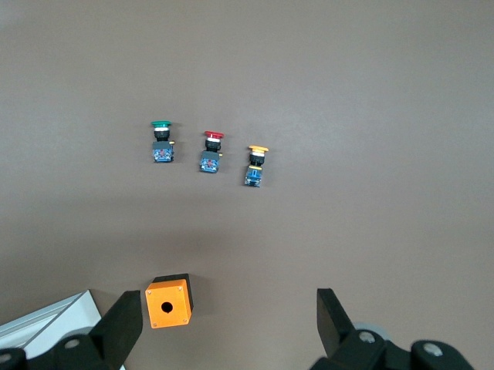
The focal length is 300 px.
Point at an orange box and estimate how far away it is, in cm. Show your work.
Pixel: (168, 296)
Edges: (165, 276), (172, 325)
Span in pixels = √((172 − 165)² + (325 − 276)²) = 49 px
Actual span ≈ 9.7 cm
Distance = focal length × actual span / span in pixels = 300 × 9.7 / 49 = 59.4 cm
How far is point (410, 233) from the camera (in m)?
0.625
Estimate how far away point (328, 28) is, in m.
0.581
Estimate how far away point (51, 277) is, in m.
0.621
